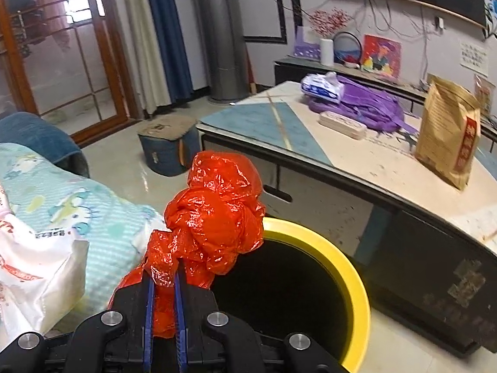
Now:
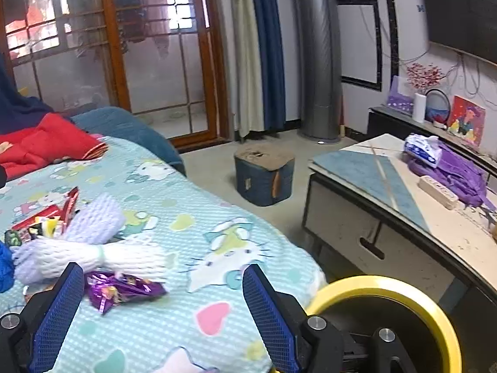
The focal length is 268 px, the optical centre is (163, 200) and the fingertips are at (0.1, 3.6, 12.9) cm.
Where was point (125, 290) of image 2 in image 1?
out of view
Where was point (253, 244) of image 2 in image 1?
[83, 209]
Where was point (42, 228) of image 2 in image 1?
out of view
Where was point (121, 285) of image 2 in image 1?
out of view
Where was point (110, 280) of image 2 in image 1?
out of view
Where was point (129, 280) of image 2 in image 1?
out of view
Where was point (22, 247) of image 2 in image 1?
out of view
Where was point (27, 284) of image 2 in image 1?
out of view
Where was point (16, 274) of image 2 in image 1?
out of view
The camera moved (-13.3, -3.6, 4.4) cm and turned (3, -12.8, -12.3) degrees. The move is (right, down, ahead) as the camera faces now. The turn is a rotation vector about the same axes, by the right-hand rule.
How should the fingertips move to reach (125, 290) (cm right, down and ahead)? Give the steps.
Same point in image 1: out of view, so can't triangulate
Depth ≈ 24.6 cm
Right of the camera ≈ -3.6 cm
Down from the camera ≈ 8.6 cm
From the fingertips = (right, down, depth) - fingertips = (-3.6, 8.6, 24.6) - (0.1, 3.6, 12.9) = (-3.7, 5.0, 11.7) cm
If I closed now, would that point be between the fingertips? no
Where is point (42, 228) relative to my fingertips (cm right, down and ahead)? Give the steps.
Same point in image 1: out of view, so can't triangulate
Depth ≈ 33.3 cm
Right of the camera ≈ -16.3 cm
Down from the camera ≈ 3.7 cm
From the fingertips = (right, down, depth) - fingertips = (-16.3, 3.7, 33.3) - (0.1, 3.6, 12.9) = (-16.4, 0.1, 20.4) cm
If I closed now, would that point be between the fingertips? no
